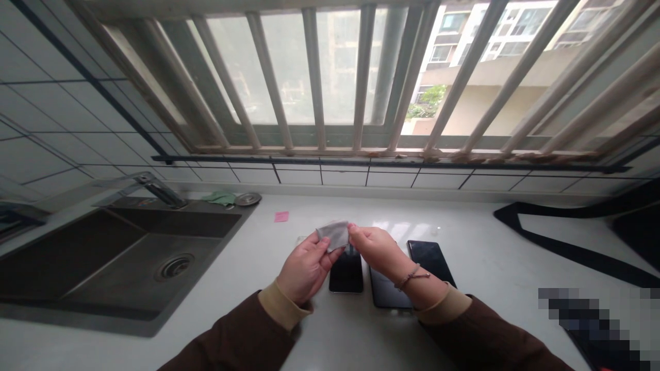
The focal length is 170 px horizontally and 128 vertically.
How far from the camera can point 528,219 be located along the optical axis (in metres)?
0.46

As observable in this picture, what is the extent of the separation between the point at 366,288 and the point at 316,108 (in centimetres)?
53.3

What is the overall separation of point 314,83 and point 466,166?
487 millimetres

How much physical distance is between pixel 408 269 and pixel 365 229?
10.1 centimetres

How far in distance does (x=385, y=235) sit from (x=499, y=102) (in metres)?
0.45

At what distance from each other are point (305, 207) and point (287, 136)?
33.7 centimetres

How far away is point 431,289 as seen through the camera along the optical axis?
0.24 metres

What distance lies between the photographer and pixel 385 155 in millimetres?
465

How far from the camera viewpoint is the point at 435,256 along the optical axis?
1.263ft

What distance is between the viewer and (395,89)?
446 millimetres

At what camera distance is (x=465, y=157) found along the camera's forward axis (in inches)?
17.78

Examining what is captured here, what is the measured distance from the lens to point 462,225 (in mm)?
467

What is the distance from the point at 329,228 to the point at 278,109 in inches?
15.62

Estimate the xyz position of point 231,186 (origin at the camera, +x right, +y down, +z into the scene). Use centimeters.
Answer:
(-38.3, 0.0, 61.1)

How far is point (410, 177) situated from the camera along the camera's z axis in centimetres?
52.4

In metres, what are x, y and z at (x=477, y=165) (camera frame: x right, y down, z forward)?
(0.402, -0.078, 0.468)

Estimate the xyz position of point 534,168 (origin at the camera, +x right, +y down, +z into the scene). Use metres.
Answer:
(0.552, -0.068, 0.457)

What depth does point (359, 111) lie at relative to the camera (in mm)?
394
